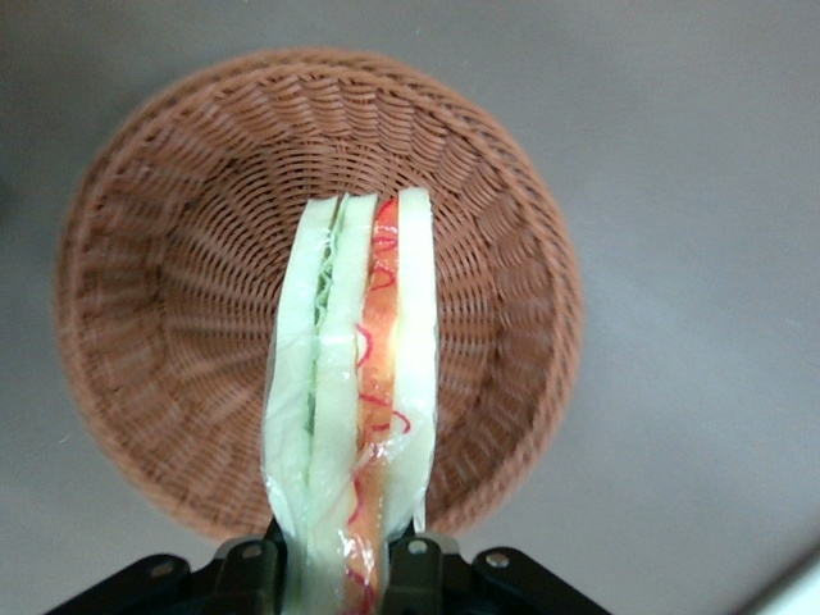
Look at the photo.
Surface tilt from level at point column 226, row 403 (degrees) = 4
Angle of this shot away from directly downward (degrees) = 11
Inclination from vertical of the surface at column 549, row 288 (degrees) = 29
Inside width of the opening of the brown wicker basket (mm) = 266
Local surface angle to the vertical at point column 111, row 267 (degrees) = 27
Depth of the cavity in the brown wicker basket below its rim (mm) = 45
